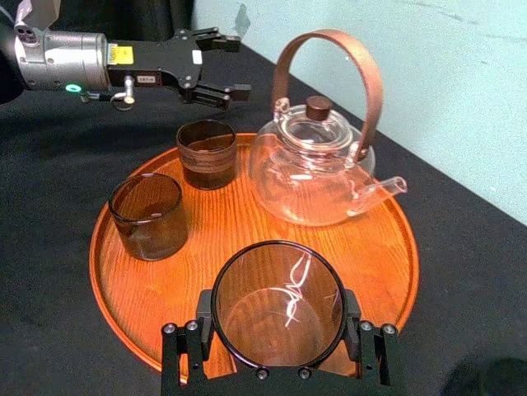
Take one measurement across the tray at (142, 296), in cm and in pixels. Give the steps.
True span ≈ 32.6 cm
Opposite edges: (89, 270), (405, 217)
Span in the image = √((405 - 89)² + (270 - 217)²) = 320 px
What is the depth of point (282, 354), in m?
0.181
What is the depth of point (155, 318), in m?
0.278
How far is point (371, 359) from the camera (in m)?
0.144
